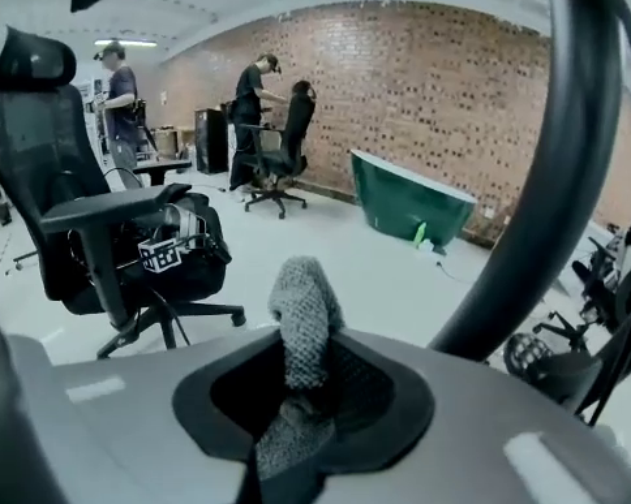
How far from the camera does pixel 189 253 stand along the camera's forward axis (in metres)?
0.446

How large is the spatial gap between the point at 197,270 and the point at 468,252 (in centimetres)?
228.6

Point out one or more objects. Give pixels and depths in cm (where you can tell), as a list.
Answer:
- thick dark curved bar (563, 142)
- brick wall (441, 90): 142.2 cm
- green tub (410, 207): 159.2 cm
- chair (88, 225)
- grey knitted cloth (304, 304): 8.9 cm

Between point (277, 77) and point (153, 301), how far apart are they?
2983mm

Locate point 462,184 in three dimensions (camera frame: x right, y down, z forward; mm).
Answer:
(1588, -694, 1775)

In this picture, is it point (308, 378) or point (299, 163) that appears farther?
point (299, 163)

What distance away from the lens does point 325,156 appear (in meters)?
2.346

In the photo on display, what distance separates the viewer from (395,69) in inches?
58.89

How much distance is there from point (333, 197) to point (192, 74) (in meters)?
3.752

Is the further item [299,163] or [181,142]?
[181,142]

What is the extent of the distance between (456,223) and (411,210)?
0.473 metres

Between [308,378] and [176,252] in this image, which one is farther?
[176,252]

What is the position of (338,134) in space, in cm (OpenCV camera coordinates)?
(28.4, -140.9, 212.9)

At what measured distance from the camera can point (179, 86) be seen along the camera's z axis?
9.226ft

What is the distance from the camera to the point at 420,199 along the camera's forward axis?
4.983 ft

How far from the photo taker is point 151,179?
61.2 cm

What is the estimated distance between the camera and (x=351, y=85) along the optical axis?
1769 mm

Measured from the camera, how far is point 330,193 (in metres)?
2.533
